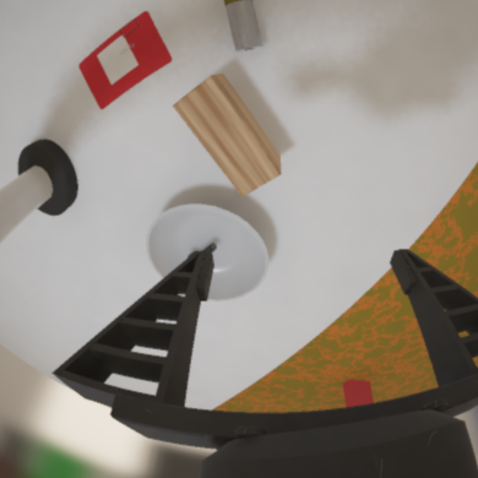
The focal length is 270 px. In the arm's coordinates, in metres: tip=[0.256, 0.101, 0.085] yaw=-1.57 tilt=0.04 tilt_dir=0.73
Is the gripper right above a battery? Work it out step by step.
Battery: at (239, 6)
Spot straight below the gripper: (288, 141)
Offset right in the picture: about -0.038 m
Offset up in the picture: about 0.108 m
Picture right, in the arm's axes = (cos(yaw), sin(yaw)) = (cos(-1.57), sin(-1.57)) = (0.001, -1.000)
Picture up, in the arm's axes = (-sin(yaw), cos(yaw)) = (1.000, 0.001)
Move = offset right * picture right + offset up * picture up = -0.038 * (0.001, -1.000) + 0.108 * (1.000, 0.001) = (0.108, 0.038) m
Target = tip + move = (0.256, 0.101) + (0.108, 0.038) = (0.364, 0.139) m
Length of the move = sqrt(0.108^2 + 0.038^2) = 0.114 m
Lined up (within 0.02 m)? 0.114 >= 0.02, so no
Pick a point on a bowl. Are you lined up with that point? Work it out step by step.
Bowl: at (202, 231)
Spot straight below the gripper: (288, 141)
Offset right in the picture: about -0.082 m
Offset up in the picture: about -0.092 m
Picture right, in the arm's axes = (cos(yaw), sin(yaw)) = (cos(-1.57), sin(-1.57)) = (0.001, -1.000)
Picture up, in the arm's axes = (-sin(yaw), cos(yaw)) = (1.000, 0.001)
Move = offset right * picture right + offset up * picture up = -0.082 * (0.001, -1.000) + (-0.092) * (1.000, 0.001) = (-0.092, 0.082) m
Target = tip + move = (0.256, 0.101) + (-0.092, 0.082) = (0.164, 0.183) m
Length of the move = sqrt((-0.092)^2 + 0.082^2) = 0.123 m
Lined up (within 0.02 m)? 0.123 >= 0.02, so no
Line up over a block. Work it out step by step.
Block: at (229, 134)
Spot straight below the gripper: (288, 141)
Offset right in the picture: about -0.042 m
Offset up in the picture: about 0.017 m
Picture right, in the arm's axes = (cos(yaw), sin(yaw)) = (cos(-1.57), sin(-1.57)) = (0.001, -1.000)
Picture up, in the arm's axes = (-sin(yaw), cos(yaw)) = (1.000, 0.001)
Move = offset right * picture right + offset up * picture up = -0.042 * (0.001, -1.000) + 0.017 * (1.000, 0.001) = (0.017, 0.042) m
Target = tip + move = (0.256, 0.101) + (0.017, 0.042) = (0.273, 0.143) m
Length of the move = sqrt(0.017^2 + 0.042^2) = 0.045 m
Lined up to begin with (within 0.02 m)? 0.045 >= 0.02, so no
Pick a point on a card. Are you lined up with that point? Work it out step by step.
Card: at (124, 60)
Spot straight below the gripper: (288, 141)
Offset right in the picture: about -0.142 m
Offset up in the picture: about 0.078 m
Picture right, in the arm's axes = (cos(yaw), sin(yaw)) = (cos(-1.57), sin(-1.57)) = (0.001, -1.000)
Picture up, in the arm's axes = (-sin(yaw), cos(yaw)) = (1.000, 0.001)
Move = offset right * picture right + offset up * picture up = -0.142 * (0.001, -1.000) + 0.078 * (1.000, 0.001) = (0.078, 0.142) m
Target = tip + move = (0.256, 0.101) + (0.078, 0.142) = (0.334, 0.243) m
Length of the move = sqrt(0.078^2 + 0.142^2) = 0.162 m
Lined up (within 0.02 m)? 0.162 >= 0.02, so no
